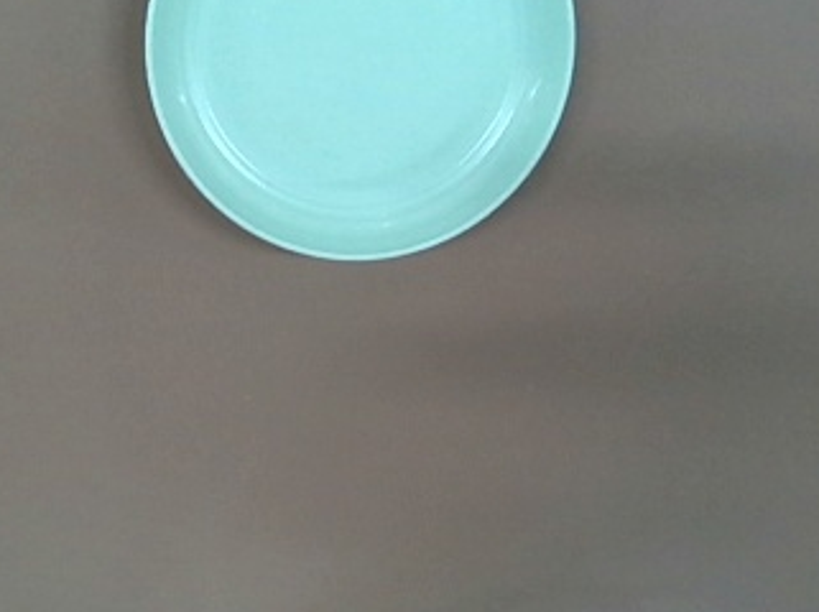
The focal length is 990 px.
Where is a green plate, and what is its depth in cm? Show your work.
Pixel: (358, 39)
Edge pixels: (146, 40), (575, 40)
Size in pixels = 575 - 146 = 429 px
True size ≈ 19.8 cm
Distance = focal length × true size / size in pixels = 990 × 19.8 / 429 = 45.7 cm
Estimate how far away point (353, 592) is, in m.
0.587
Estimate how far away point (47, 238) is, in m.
0.506
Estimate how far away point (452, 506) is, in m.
0.569
